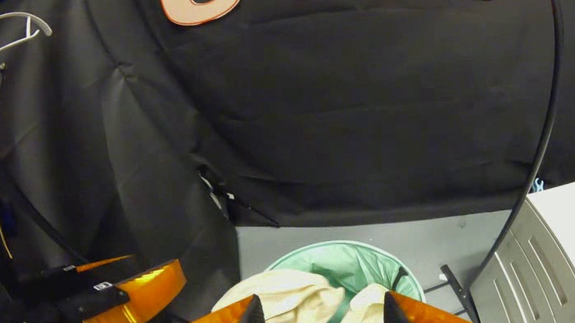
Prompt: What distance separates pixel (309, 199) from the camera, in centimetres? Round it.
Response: 103

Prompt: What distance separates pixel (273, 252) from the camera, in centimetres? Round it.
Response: 106

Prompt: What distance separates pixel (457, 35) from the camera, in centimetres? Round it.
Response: 56

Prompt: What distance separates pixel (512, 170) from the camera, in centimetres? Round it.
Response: 77

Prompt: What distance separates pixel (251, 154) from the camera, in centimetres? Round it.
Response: 93

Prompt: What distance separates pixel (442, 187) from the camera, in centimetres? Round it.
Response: 89

